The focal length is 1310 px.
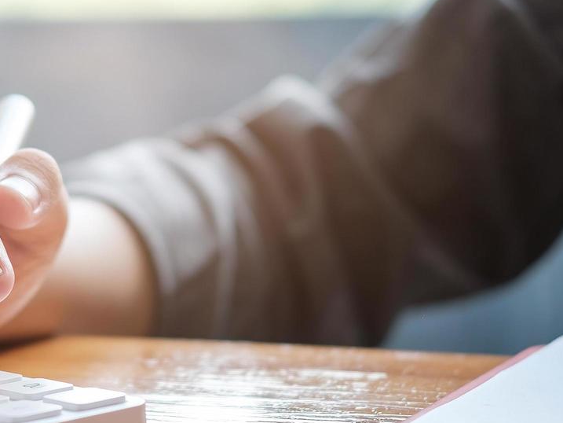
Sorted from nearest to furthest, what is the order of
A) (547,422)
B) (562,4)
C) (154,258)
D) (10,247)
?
(547,422)
(10,247)
(154,258)
(562,4)

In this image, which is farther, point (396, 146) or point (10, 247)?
point (396, 146)

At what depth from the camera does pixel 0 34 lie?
1528 mm

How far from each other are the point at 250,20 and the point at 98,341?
0.87 metres

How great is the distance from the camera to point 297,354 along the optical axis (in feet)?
1.97

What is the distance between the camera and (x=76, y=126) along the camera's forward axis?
5.01 ft

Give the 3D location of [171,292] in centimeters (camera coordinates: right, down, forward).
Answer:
(-6, 5, 76)

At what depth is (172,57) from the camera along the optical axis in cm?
149

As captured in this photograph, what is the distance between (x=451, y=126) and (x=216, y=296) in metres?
0.22

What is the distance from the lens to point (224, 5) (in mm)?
1455

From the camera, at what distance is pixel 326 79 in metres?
0.94

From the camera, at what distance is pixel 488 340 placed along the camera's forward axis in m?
1.41

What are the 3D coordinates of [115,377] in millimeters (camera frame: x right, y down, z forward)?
(-69, 69, 545)

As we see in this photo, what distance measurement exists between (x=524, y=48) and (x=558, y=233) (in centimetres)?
15

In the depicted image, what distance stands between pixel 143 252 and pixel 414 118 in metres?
0.24

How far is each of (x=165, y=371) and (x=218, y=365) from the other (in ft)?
0.09

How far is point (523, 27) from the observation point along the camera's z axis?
884mm

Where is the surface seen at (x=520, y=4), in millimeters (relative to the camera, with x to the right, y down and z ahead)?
(158, -137, 891)

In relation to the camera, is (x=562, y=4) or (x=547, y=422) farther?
(x=562, y=4)

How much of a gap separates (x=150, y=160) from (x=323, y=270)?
5.5 inches

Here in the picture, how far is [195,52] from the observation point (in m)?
1.48

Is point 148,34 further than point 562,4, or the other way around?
point 148,34

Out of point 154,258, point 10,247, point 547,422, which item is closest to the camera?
point 547,422
